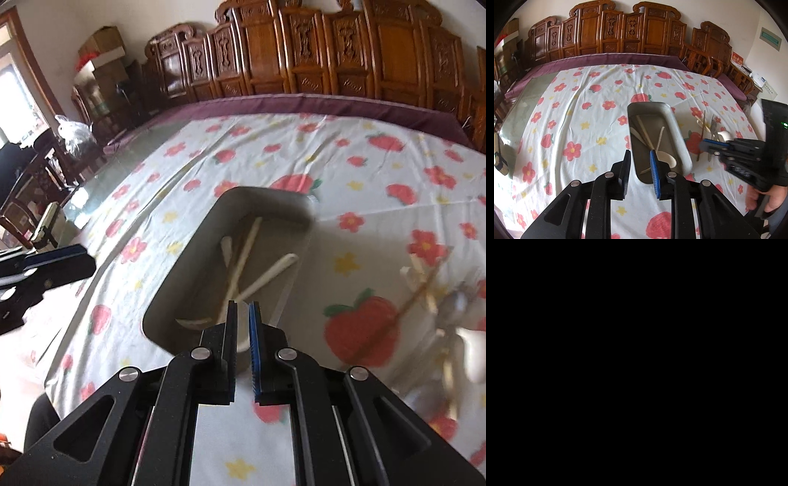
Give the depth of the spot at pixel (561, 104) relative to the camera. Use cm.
about 33.9cm

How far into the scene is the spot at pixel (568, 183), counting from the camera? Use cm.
about 19.8cm

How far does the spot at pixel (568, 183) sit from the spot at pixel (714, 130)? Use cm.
about 45.7cm

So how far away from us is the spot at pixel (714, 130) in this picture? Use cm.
about 32.7cm

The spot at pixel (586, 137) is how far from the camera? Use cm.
about 27.9cm

